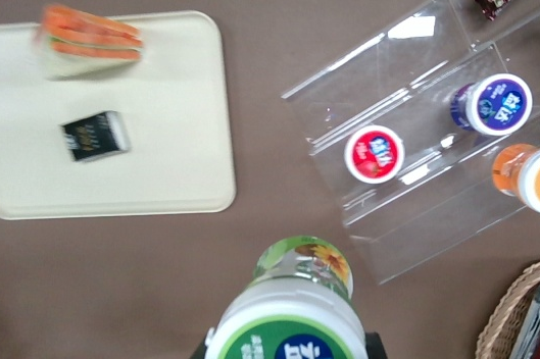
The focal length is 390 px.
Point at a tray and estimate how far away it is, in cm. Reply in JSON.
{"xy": [172, 101], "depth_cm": 54.0}
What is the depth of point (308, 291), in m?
0.129
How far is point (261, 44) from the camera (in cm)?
51.7
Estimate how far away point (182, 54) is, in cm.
52.5
